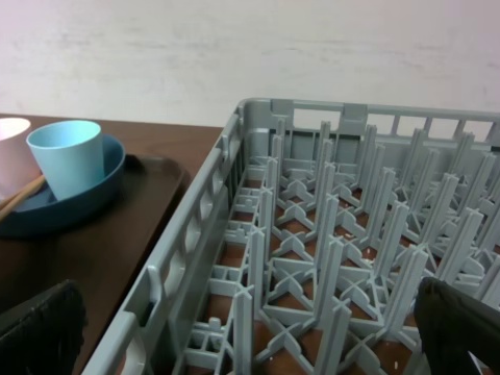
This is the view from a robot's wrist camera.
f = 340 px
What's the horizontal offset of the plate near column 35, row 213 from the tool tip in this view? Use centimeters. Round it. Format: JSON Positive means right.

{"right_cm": -20}

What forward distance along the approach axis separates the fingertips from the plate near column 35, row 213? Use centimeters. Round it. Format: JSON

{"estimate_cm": 21}

